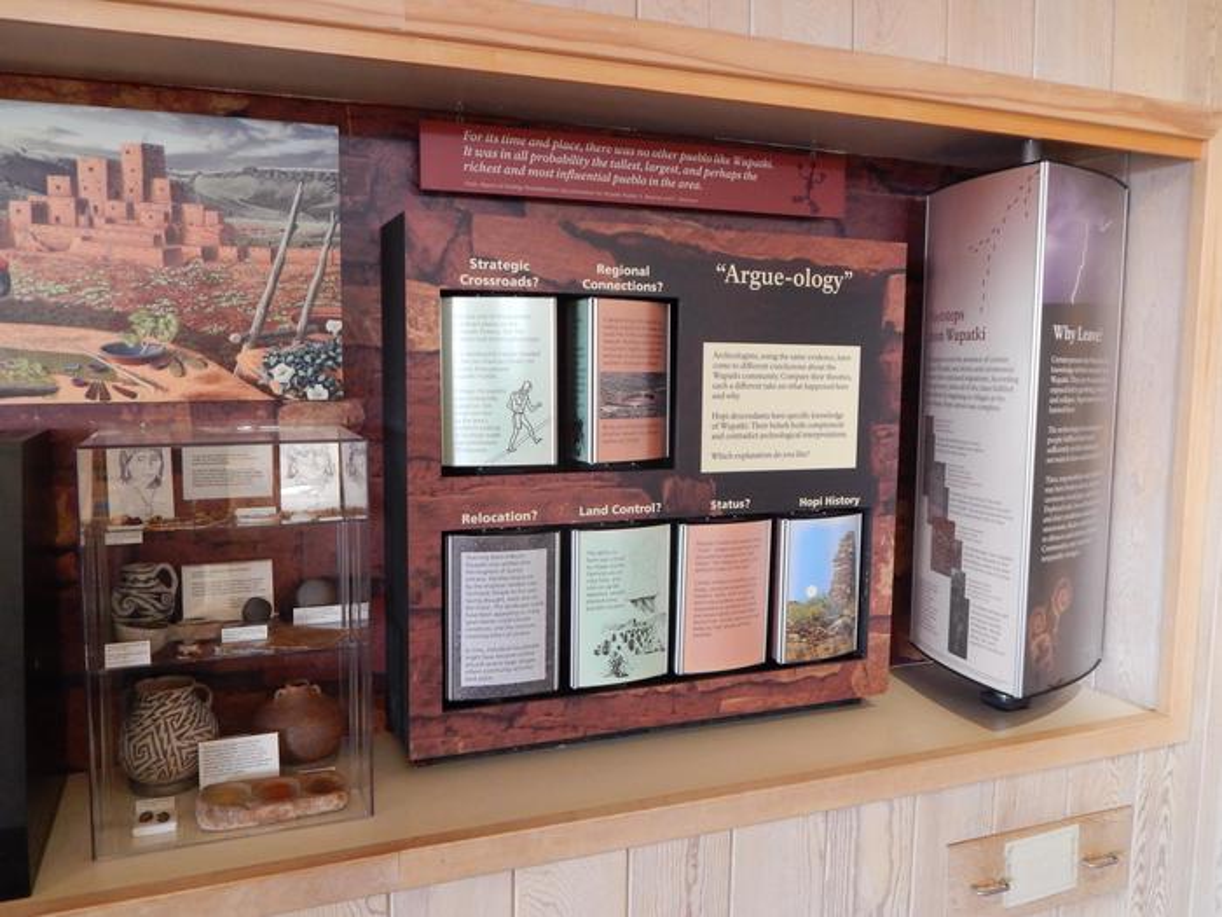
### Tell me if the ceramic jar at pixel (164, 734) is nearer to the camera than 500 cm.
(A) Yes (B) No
(A) Yes

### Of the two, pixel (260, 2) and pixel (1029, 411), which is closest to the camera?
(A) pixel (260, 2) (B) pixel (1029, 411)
(A) pixel (260, 2)

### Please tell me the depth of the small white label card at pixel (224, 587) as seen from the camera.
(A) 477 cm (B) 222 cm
(B) 222 cm

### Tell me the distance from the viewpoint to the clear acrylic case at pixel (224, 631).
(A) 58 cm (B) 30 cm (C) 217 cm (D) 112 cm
(C) 217 cm

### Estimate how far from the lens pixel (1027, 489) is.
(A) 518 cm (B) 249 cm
(B) 249 cm

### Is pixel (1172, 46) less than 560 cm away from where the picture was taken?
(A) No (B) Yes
(B) Yes

